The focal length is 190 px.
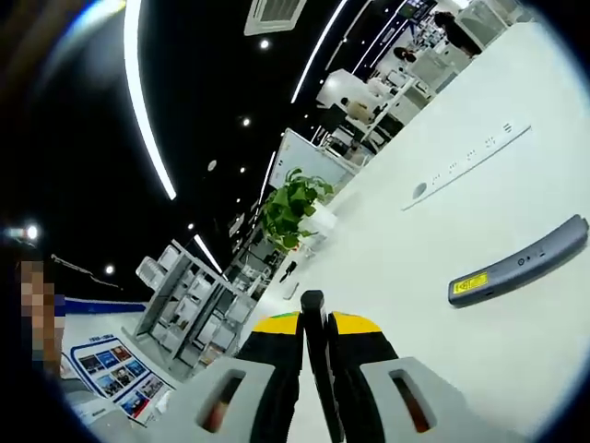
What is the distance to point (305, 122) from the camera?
5179 millimetres

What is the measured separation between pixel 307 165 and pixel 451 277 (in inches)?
61.53

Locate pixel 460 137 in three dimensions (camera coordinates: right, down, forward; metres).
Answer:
(0.286, -0.171, 0.266)

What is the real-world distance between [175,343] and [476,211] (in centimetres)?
300.3

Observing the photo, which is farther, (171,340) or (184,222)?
(184,222)

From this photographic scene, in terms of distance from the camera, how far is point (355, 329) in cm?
8.4

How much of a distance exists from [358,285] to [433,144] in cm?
36.8

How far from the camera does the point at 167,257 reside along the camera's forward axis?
2.012 m

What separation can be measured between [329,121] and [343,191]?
298.8 centimetres

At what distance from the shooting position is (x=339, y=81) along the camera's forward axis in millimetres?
4509

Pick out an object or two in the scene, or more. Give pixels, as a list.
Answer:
- grey laser pointer (522,269)

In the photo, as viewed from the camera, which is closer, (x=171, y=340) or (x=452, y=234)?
(x=452, y=234)

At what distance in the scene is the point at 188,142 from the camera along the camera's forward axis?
91.30 inches

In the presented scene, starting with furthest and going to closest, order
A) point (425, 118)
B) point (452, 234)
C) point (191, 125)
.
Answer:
point (191, 125) > point (425, 118) > point (452, 234)

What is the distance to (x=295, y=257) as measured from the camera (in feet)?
4.028

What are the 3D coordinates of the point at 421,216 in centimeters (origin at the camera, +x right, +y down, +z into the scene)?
(17.5, -1.6, 27.7)

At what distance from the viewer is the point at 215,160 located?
10.352ft

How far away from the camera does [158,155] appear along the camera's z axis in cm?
152.1
